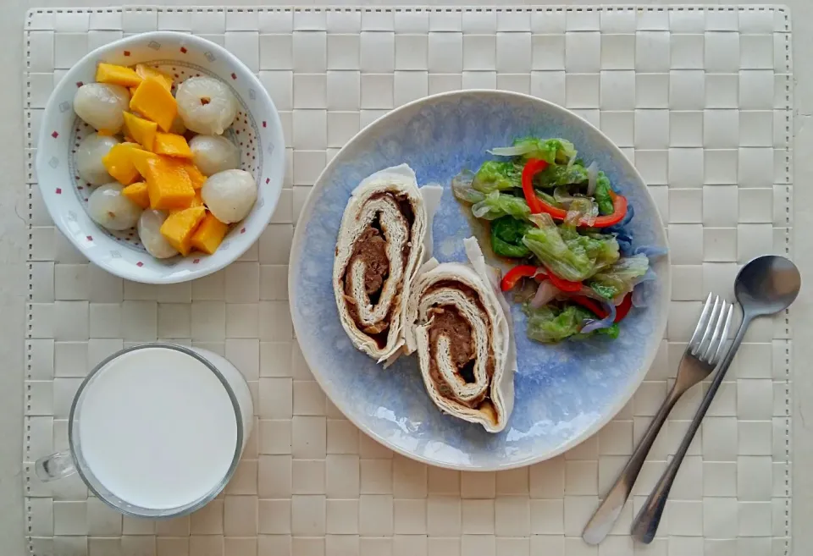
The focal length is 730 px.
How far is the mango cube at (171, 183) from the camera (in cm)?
38.7
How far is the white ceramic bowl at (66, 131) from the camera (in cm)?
40.0
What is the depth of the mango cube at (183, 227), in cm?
39.0
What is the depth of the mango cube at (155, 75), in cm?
40.0
